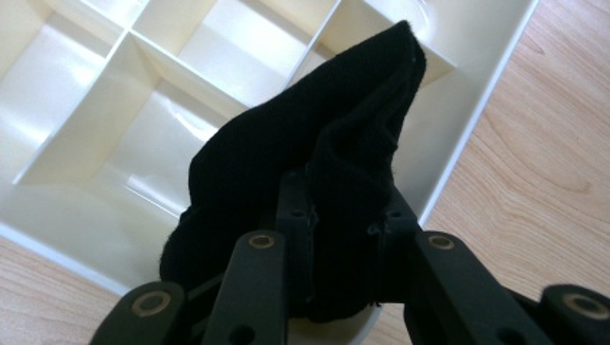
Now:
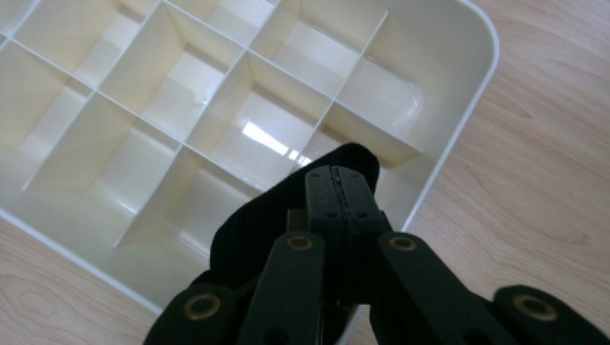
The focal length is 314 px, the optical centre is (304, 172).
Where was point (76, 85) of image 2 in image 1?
out of view
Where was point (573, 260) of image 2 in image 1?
[576, 209]
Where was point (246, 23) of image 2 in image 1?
out of view
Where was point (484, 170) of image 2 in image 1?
[495, 110]
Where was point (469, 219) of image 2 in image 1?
[479, 164]
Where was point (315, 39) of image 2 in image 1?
out of view
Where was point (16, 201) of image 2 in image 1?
out of view
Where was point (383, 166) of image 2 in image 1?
hidden
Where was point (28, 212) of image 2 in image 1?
out of view
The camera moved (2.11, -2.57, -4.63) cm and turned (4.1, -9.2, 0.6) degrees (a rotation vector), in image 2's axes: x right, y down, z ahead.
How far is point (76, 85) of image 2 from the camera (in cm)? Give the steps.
Match in image 1: out of view, so can't triangulate
Depth ≈ 21.5 cm
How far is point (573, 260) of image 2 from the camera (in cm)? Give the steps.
Match in image 1: (576, 209)
Lens distortion: small
With the camera's turn undone = (576, 209) rotated by (-4.1, 9.2, -0.6) degrees = (685, 237)
Disparity in x = 685 − 573 = 112 px
Pixels from centre = 685 − 304 = 381 px
Depth = (focal length × move right − pixels from centre × move ahead) / disparity = (314 × 2.11 − 381 × (-4.63)) / 112 = (662.54 − (-1764.03)) / 112 = 2426.57 / 112 = 21.7 cm
